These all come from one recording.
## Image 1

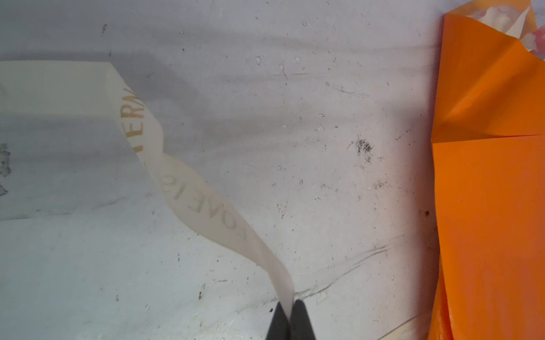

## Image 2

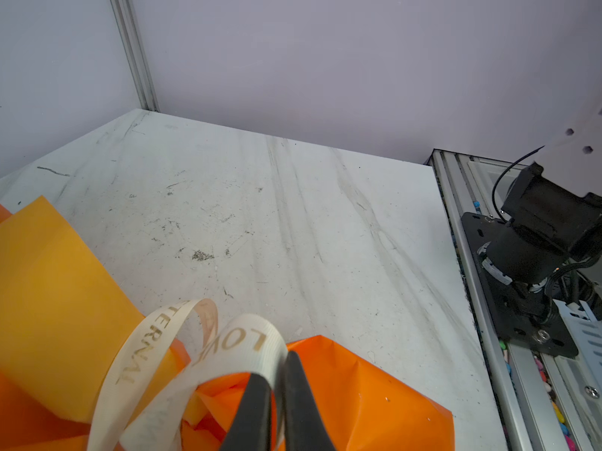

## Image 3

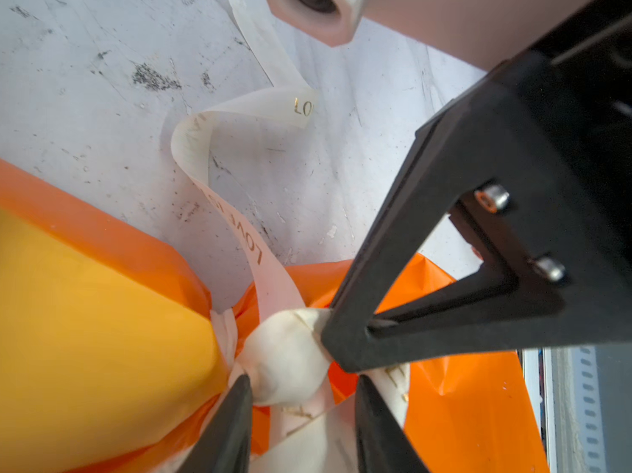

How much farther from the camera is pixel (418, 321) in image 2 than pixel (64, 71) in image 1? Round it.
5 inches
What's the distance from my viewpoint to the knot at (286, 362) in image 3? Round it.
4 inches
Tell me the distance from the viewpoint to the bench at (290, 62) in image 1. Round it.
8 inches
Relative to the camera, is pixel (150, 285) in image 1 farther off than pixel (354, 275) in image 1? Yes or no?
no
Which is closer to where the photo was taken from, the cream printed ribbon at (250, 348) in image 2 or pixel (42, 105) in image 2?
the cream printed ribbon at (250, 348) in image 2
